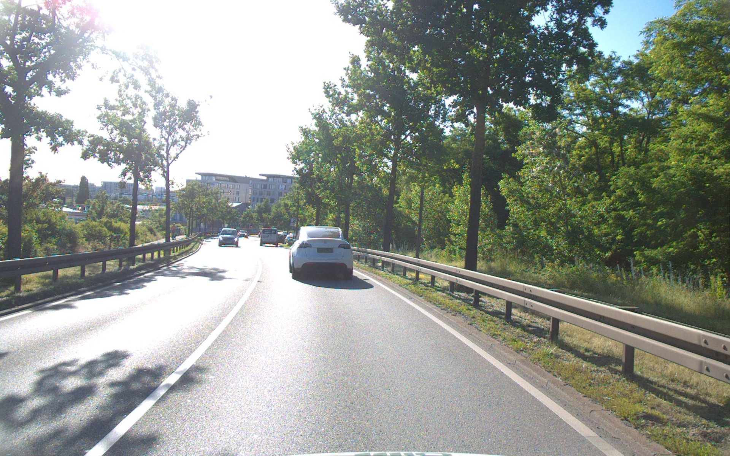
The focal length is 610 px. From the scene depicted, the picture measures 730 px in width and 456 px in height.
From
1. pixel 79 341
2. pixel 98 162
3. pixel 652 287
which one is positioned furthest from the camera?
pixel 98 162

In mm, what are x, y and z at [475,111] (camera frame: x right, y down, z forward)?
(2735, -2818, 16110)

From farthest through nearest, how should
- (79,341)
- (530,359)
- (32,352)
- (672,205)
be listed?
(672,205) → (79,341) → (32,352) → (530,359)

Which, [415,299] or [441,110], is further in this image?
[441,110]

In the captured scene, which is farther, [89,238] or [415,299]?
[89,238]

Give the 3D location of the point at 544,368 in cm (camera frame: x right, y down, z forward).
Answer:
(186, 148, 658)

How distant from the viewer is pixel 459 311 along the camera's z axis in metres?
11.1

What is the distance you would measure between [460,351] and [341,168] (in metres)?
29.6

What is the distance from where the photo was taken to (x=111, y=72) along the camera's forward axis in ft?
52.5

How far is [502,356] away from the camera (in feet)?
24.8

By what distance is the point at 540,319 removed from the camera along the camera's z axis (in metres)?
10.7

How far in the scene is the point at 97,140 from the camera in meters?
24.7

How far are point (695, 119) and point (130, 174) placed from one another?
21.6 metres

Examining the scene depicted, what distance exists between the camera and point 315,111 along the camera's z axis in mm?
39296

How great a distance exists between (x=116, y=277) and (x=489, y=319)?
458 inches

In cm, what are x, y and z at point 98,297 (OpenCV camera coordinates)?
(-594, 152, 1339)

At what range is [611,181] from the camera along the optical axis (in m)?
29.5

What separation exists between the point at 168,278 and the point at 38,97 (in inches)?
259

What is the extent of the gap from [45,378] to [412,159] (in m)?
23.8

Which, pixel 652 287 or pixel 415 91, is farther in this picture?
pixel 415 91

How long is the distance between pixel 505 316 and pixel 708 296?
20.1 ft

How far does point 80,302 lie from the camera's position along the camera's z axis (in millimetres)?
12514

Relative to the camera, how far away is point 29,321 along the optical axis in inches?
397
